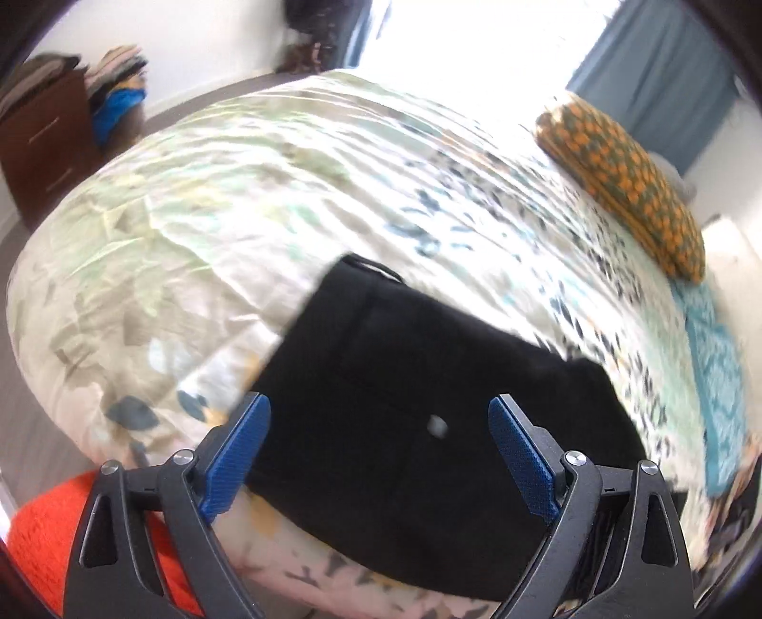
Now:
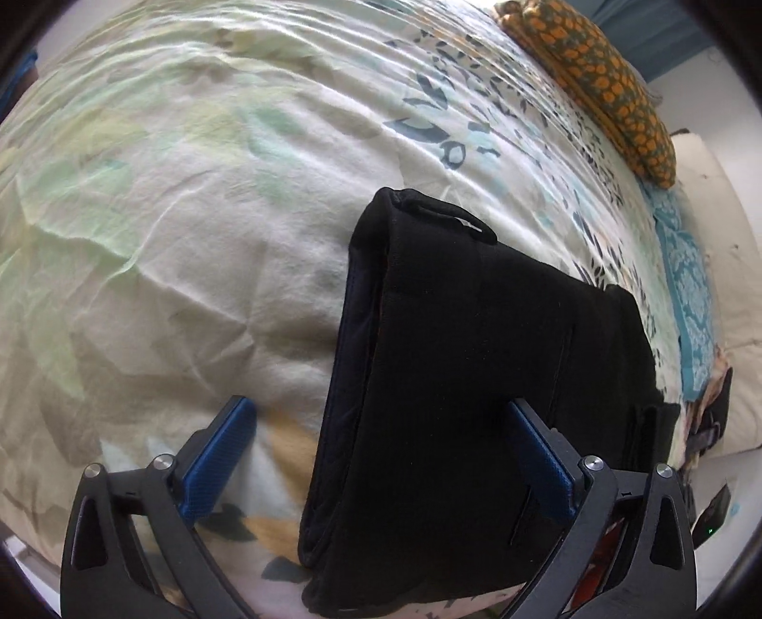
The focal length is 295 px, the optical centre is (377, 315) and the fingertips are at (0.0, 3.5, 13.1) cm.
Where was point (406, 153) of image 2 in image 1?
[385, 244]
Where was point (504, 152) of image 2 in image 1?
[478, 247]
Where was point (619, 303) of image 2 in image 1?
[574, 366]
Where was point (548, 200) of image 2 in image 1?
[516, 284]
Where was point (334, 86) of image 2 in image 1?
[352, 195]
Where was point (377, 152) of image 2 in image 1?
[366, 241]
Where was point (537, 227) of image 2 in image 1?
[494, 302]
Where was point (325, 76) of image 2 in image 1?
[348, 188]
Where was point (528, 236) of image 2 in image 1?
[477, 304]
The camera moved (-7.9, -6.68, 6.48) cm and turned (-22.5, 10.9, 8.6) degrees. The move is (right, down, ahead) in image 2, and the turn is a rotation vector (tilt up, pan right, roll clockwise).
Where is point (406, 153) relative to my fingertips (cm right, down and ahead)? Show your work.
Match in image 1: (385, 244)
Lens distortion: large, but it mostly cancels out here
With the camera's turn undone = (385, 244) rotated by (22.5, -10.9, -8.6) degrees = (300, 102)
Disparity in x = 300 − 406 = -106 px
Pixels from centre = 300 − 377 = -77 px
Depth = (focal length × move right − pixels from centre × move ahead) / disparity = (295 × (-7.9) − (-77) × 6.48) / (-106) = (-2330.5 − (-498.96)) / (-106) = -1831.54 / (-106) = 17.3 cm
Right of the camera ≈ 1.9 cm
Down from the camera ≈ -10.7 cm
From the fingertips = (right, down, depth) − fingertips = (1.9, -10.7, 17.3) − (0.0, 3.5, 13.1) = (1.9, -14.2, 4.2) cm
If I closed now, would that point be between the fingertips? no
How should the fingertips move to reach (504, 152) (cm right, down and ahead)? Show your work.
Match in image 1: (478, 247)
Lens distortion: too large to triangulate
Depth by eye ≈ 22.6 cm
Right of the camera ≈ 11.9 cm
Down from the camera ≈ -15.2 cm
From the fingertips = (right, down, depth) − fingertips = (11.9, -15.2, 22.6) − (0.0, 3.5, 13.1) = (11.9, -18.7, 9.5) cm
If I closed now, would that point be between the fingertips? no
